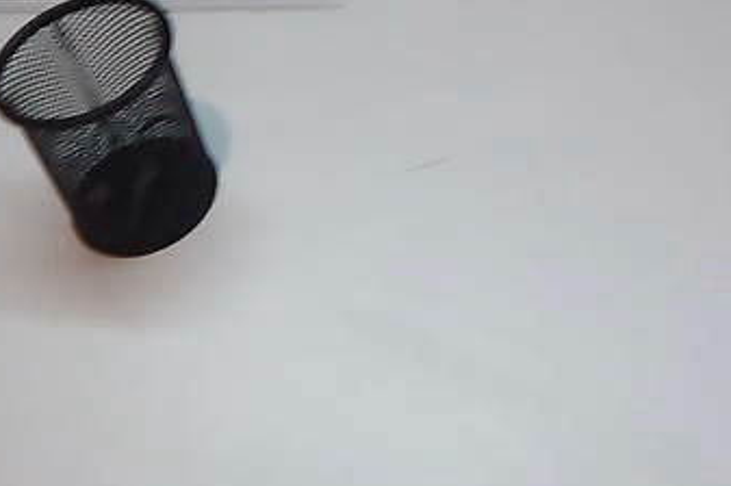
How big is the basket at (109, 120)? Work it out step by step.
Actual span ~ 13.1 cm
Edge pixels: (47, 9), (190, 232)
Span in pixels = sqrt((190 - 47)**2 + (232 - 9)**2) = 265 px
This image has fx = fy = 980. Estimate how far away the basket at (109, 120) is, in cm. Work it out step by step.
Distance from the camera = focal length * actual span / span in pixels = 980 * 13.1 / 265 = 48.4 cm
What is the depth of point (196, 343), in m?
0.472
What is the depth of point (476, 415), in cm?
41.1
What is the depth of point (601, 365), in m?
0.410
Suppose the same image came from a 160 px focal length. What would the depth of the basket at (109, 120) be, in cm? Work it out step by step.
Distance from the camera = focal length * actual span / span in pixels = 160 * 13.1 / 265 = 7.9 cm
